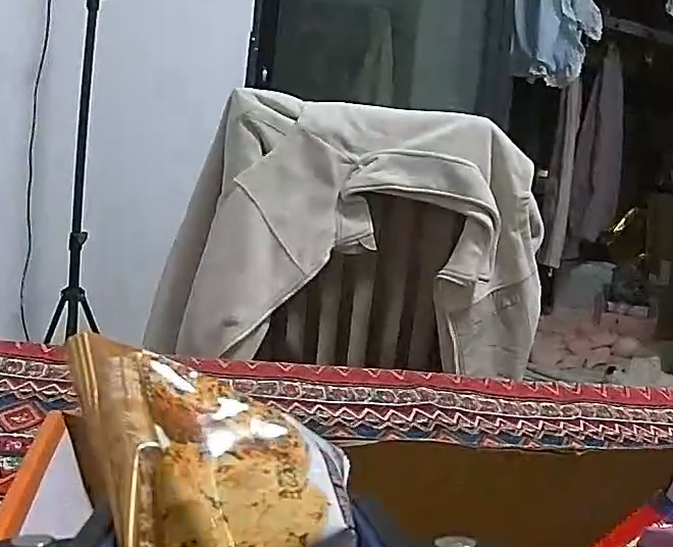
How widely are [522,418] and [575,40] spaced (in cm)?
222.1

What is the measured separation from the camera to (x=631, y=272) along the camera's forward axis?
3.775 metres

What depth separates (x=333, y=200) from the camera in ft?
3.729

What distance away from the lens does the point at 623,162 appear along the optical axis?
3555 mm

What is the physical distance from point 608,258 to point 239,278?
3.108 meters

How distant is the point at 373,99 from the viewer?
2.039 metres

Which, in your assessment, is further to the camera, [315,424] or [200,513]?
[315,424]

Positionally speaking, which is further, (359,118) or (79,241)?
(79,241)

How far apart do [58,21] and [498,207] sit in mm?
1067

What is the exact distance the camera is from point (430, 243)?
1180 mm

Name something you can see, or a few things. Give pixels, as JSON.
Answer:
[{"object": "clear cracker bag", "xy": [223, 491]}]

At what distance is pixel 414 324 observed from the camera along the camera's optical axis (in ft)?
3.951

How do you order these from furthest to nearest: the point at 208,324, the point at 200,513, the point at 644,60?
the point at 644,60 > the point at 208,324 > the point at 200,513

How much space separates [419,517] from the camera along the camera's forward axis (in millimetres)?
353

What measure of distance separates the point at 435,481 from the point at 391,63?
1.806 metres

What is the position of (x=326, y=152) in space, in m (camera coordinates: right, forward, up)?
(-0.013, 1.123, 0.179)

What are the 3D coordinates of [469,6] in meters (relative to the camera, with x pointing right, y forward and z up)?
(0.375, 1.981, 0.727)

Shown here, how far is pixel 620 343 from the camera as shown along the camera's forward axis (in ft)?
11.295
